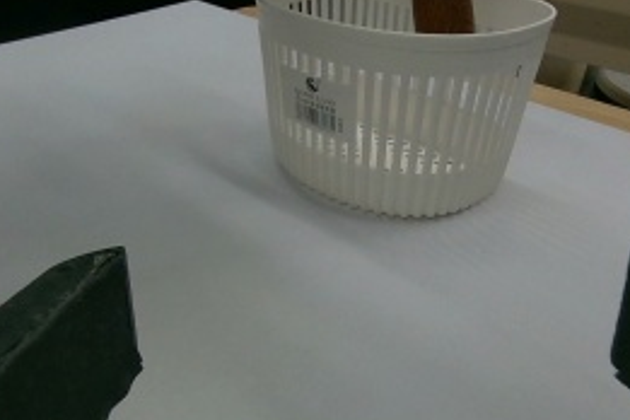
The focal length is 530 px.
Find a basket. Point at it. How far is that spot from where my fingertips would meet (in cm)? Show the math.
Where the fingertips would meet: pixel (368, 264), depth ≈ 11.2 cm
Basket: pixel (397, 102), depth ≈ 24.2 cm
Forward = object depth - fingertip depth = 24.2 - 11.2 = 13.0 cm
Right of the fingertips ≈ 2.3 cm
Down from the fingertips ≈ -6.7 cm
Distance = √(forward² + right² + down²) = √(13.0² + 2.3² + (-6.7)²) = 14.8 cm
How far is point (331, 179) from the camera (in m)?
0.28
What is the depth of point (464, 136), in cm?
26.0
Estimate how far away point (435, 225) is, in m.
0.29
